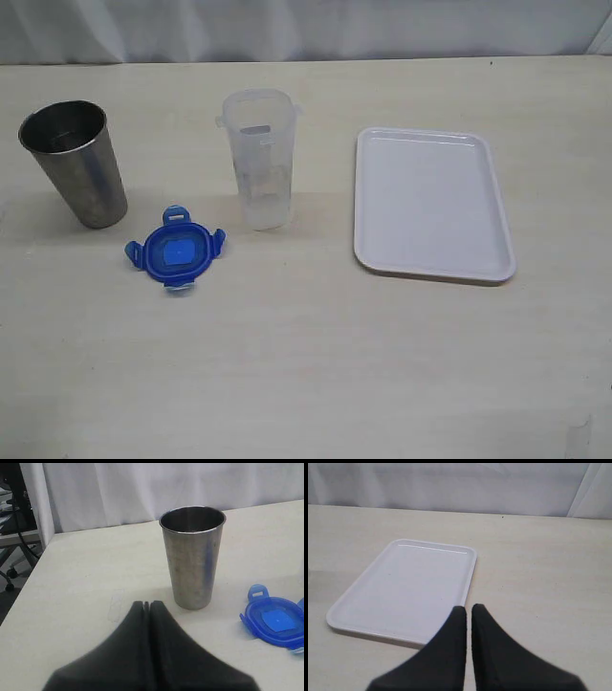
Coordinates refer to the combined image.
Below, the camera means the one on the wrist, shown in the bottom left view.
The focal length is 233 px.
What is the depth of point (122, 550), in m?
0.570
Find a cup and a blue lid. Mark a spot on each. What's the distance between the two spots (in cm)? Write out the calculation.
Cup: at (192, 555), depth ≈ 30.4 cm
Blue lid: at (275, 621), depth ≈ 33.3 cm
Difference in the image plane ≈ 15.2 cm
Depth difference = 33.3 - 30.4 = 2.9 cm
Distance = √(difference in the image plane² + depth difference²) = √(15.2² + 2.9²) = 15.5 cm
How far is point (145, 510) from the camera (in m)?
0.676
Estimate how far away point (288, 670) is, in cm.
27.4
